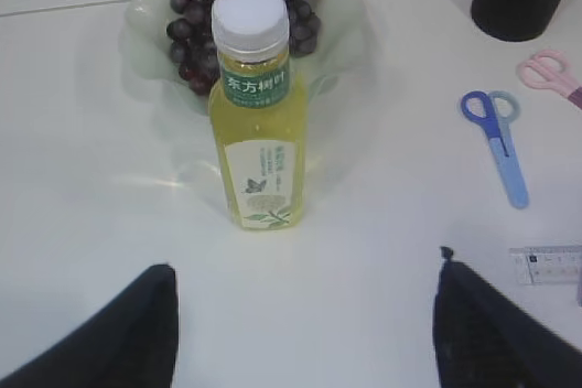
Is the green label at (x=265, y=89) leftward or rightward of the gripper? Answer: left
How far must I push the gripper forward so the fingertips line up with the green label at (x=265, y=89)? Report lengths in m. Answer: 0.200
Can you tell how far the white cap at (x=249, y=14) is from the camera? Report lengths in m. Answer: 0.280
the move, not forward, that aims the claw at the white cap at (x=249, y=14)? Report lengths in m. Answer: left: 0.028 / up: 0.042
